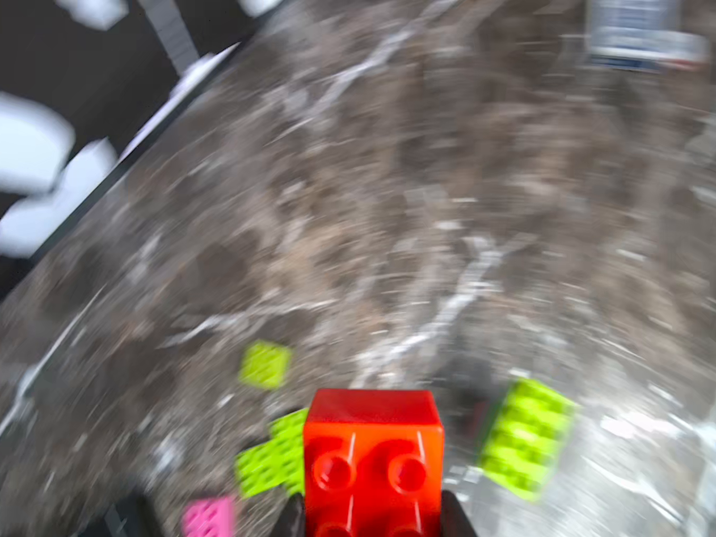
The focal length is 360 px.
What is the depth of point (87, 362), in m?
0.338
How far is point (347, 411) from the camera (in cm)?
8.6
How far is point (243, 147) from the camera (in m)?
0.392
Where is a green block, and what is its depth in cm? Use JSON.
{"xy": [528, 431], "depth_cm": 22.1}
